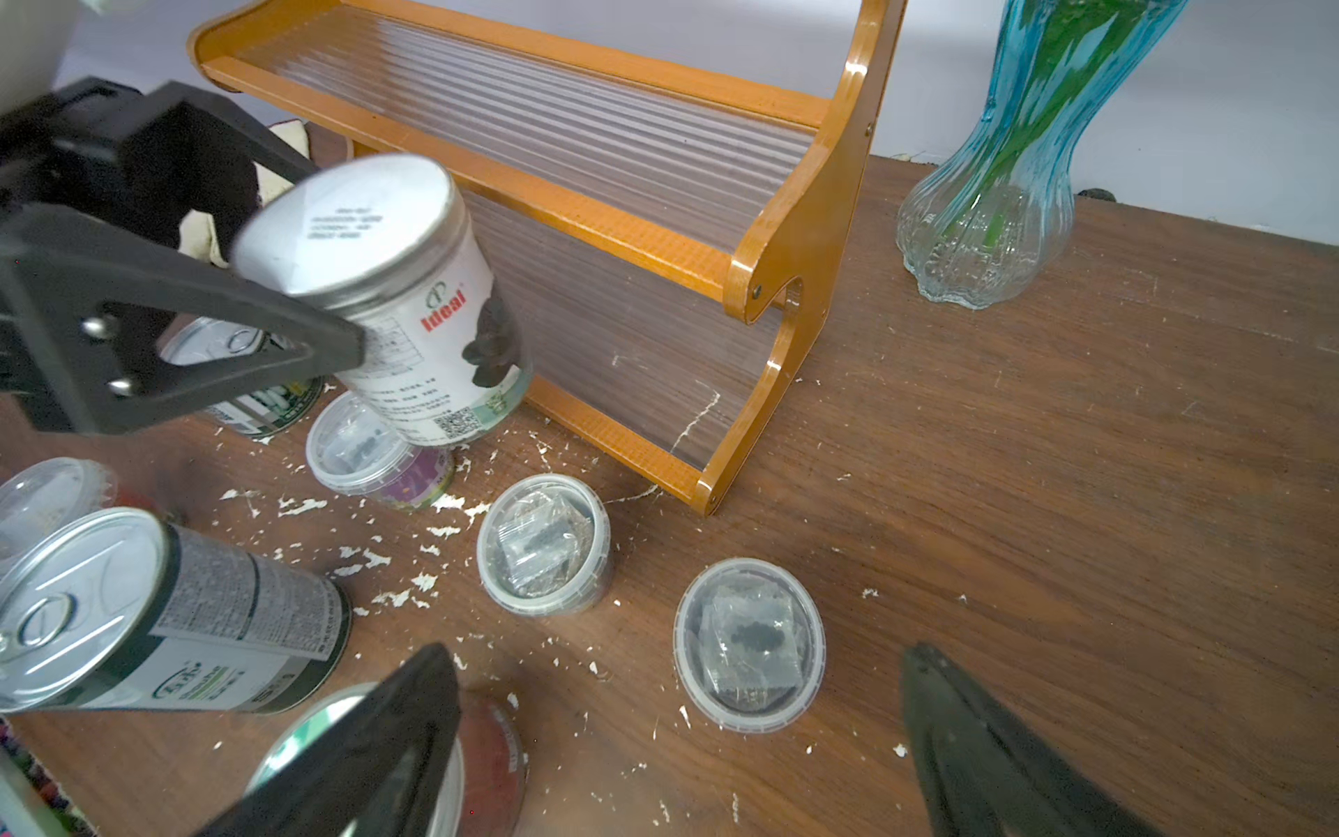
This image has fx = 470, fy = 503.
From the lens, the tin can at (x=146, y=617) is about 18.9 centimeters away.
The z-distance from the camera to the white-lidded jar at (x=541, y=550) is 24.8 centimeters.
Side to side, the width of the white-lidded jar at (x=541, y=550) is about 7.1 centimeters.
